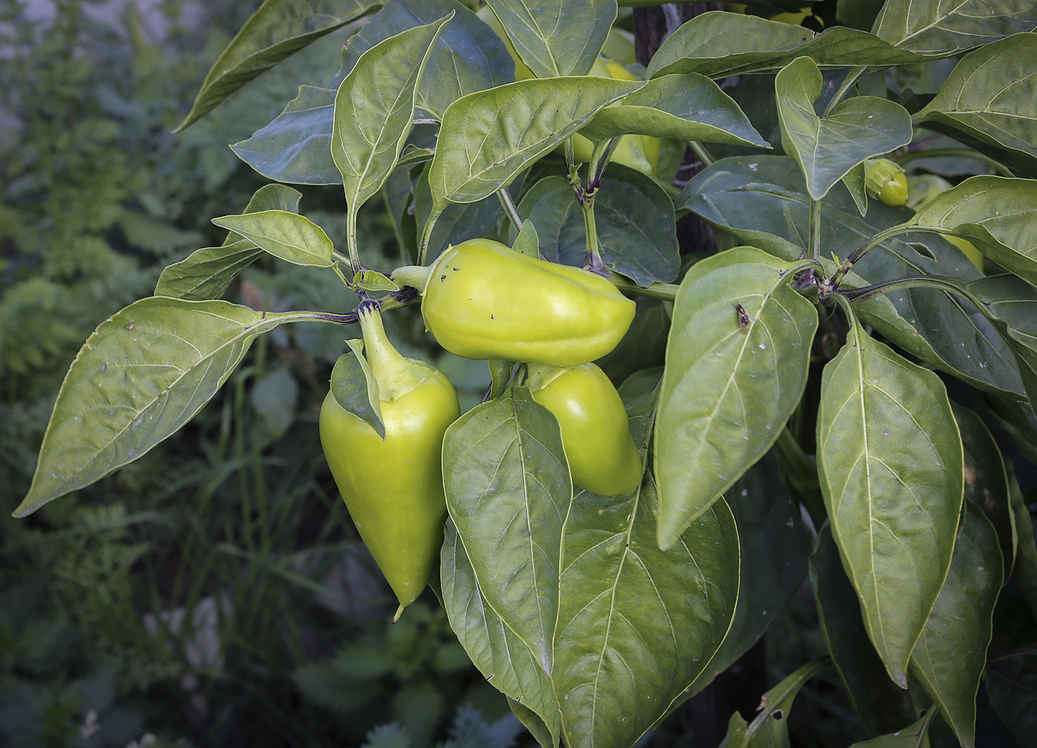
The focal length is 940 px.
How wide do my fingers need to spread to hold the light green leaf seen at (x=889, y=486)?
About 5 centimeters.
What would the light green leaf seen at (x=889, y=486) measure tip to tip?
About 13 centimeters.
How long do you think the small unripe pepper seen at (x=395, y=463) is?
About 11 centimeters.
